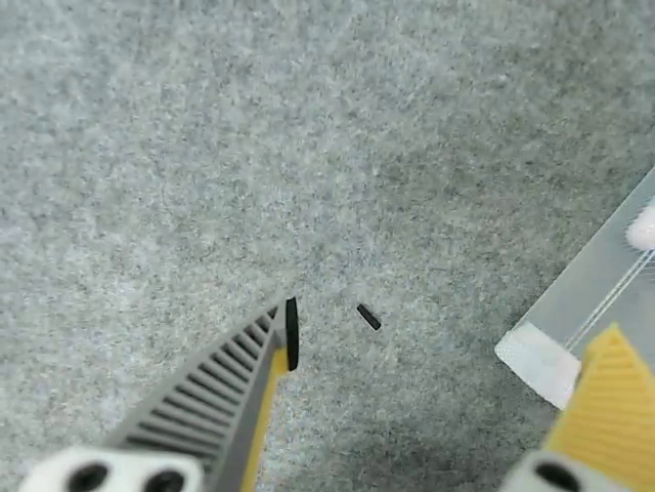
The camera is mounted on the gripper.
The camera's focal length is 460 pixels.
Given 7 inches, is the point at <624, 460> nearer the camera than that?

Yes

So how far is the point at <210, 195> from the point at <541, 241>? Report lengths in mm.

Roughly 127 millimeters

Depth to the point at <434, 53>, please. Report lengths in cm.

Roughly 15.9 centimeters

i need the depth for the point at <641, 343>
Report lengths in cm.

Roughly 19.4 centimeters

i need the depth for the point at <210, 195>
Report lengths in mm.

Roughly 171 millimeters

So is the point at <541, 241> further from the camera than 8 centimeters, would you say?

Yes

